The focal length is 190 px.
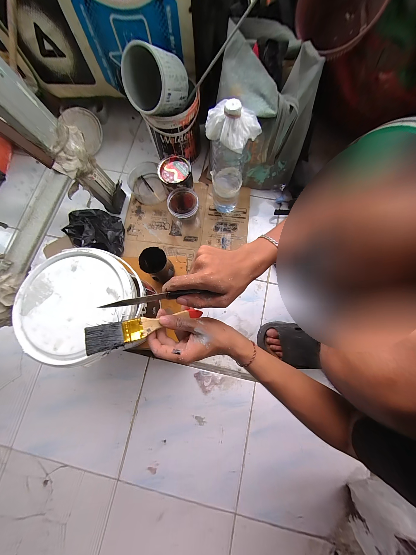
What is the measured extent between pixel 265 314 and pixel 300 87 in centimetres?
57.9

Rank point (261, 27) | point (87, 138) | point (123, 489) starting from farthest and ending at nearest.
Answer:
point (87, 138), point (123, 489), point (261, 27)

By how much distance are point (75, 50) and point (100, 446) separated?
1.151 meters

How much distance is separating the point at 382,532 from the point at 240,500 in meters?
0.280

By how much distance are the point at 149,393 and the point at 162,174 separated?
0.617 meters

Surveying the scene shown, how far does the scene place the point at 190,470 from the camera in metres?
0.480

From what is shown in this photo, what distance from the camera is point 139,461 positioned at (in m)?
0.488

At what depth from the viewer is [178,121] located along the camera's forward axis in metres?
0.561

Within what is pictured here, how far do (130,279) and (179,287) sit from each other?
10.8 cm

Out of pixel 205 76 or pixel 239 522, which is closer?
pixel 239 522

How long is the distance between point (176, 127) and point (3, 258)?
553mm

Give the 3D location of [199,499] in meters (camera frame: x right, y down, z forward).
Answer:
(-0.022, 0.546, 0.467)

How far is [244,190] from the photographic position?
66.2cm

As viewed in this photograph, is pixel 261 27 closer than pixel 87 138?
Yes

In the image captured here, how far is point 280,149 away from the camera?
1.753 feet

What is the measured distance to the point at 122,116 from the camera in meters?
0.740

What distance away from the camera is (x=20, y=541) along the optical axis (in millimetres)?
450

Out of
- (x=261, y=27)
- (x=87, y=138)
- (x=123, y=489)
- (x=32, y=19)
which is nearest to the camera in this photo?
(x=261, y=27)

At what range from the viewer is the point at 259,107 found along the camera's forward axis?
0.438 metres

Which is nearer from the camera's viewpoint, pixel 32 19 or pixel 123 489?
pixel 123 489

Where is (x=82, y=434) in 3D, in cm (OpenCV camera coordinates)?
(-32.6, 41.0, 49.6)

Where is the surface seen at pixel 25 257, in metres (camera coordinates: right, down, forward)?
(-0.379, -0.041, 0.393)

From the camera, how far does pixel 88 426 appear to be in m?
0.499
